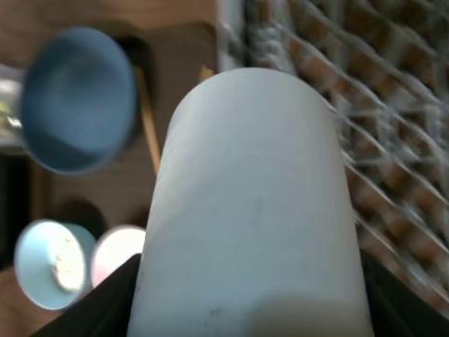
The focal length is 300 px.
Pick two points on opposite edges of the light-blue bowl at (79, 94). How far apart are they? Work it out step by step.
Actual span ≈ 20.3 cm
Edges: (78, 28), (78, 173)
Span in the image = 173 - 28 = 145 px
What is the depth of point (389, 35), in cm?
34.4
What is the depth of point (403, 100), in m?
0.33
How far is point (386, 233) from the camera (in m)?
0.34
